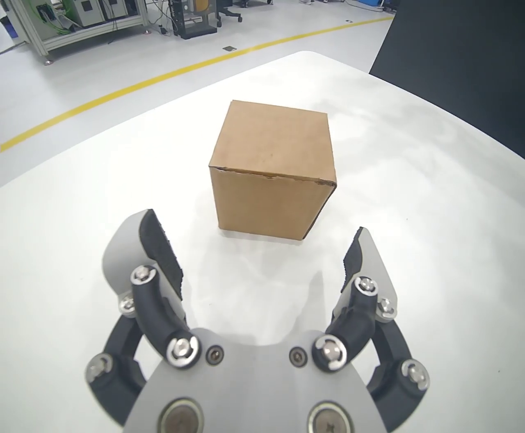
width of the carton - 0.081 m
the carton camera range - 0.125 m
